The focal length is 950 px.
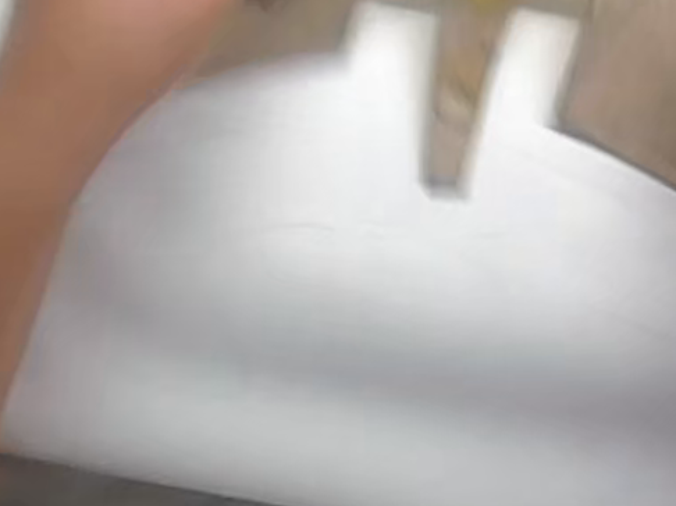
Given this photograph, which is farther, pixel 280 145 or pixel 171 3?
pixel 280 145

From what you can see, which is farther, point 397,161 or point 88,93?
point 397,161

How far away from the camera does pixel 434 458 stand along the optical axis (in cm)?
38.9

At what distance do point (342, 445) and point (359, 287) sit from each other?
0.065 meters

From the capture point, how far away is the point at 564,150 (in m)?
0.379

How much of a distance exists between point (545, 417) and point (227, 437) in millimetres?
129

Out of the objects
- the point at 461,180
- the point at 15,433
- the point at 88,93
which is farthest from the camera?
the point at 461,180

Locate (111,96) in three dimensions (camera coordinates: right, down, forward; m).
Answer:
(-0.063, -0.044, 0.265)

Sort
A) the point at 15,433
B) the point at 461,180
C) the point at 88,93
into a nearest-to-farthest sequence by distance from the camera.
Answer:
the point at 88,93, the point at 15,433, the point at 461,180

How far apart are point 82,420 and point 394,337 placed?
0.122m

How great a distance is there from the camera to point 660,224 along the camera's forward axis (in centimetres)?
38.2

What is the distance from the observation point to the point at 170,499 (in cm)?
42.4

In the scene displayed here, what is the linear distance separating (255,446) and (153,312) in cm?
6.7

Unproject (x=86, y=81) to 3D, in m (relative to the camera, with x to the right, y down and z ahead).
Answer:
(-0.068, -0.047, 0.259)

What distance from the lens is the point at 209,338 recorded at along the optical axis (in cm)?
37.1

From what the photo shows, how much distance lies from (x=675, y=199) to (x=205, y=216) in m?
0.188

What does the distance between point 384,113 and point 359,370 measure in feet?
0.336

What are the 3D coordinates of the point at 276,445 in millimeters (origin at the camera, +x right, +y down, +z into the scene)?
(-24, 76, 381)

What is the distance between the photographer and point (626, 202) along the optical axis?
0.382 metres

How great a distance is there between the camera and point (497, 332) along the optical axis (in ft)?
1.257

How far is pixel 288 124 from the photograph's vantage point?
14.45 inches

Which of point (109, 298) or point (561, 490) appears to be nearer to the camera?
point (109, 298)

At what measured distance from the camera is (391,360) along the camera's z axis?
382 mm
